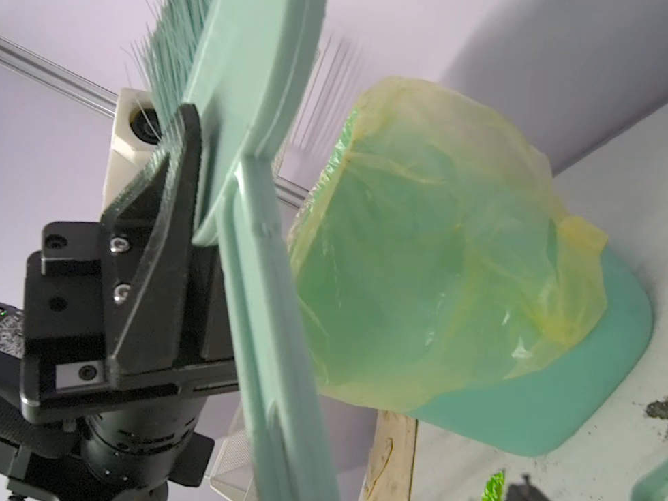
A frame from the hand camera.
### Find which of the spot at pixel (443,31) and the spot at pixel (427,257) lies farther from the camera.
the spot at pixel (443,31)

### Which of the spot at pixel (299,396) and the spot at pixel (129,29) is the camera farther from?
the spot at pixel (129,29)

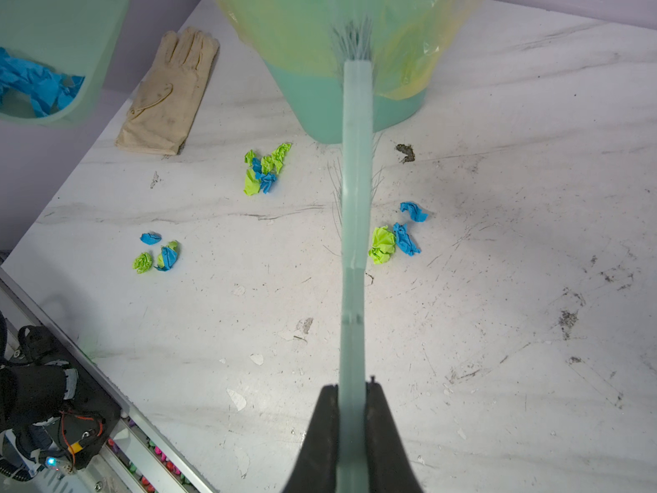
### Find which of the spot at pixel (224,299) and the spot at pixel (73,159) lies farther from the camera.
the spot at pixel (73,159)

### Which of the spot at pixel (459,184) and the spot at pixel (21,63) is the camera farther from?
the spot at pixel (459,184)

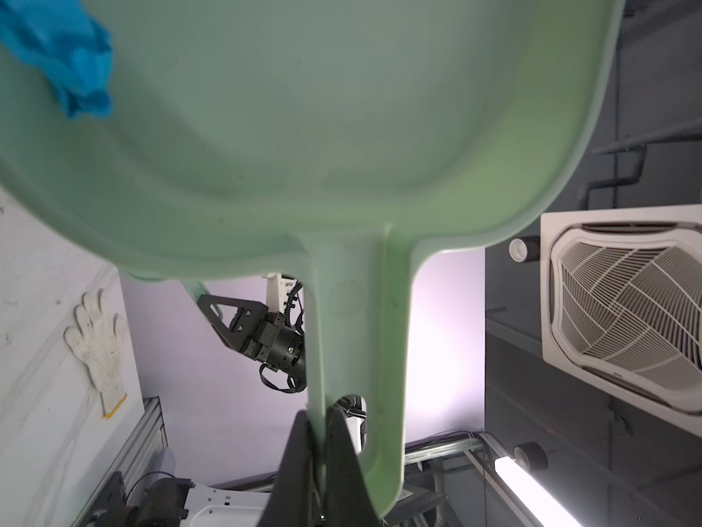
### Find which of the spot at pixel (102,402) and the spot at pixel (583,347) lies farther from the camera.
the spot at pixel (583,347)

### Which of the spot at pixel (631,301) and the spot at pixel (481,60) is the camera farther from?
the spot at pixel (631,301)

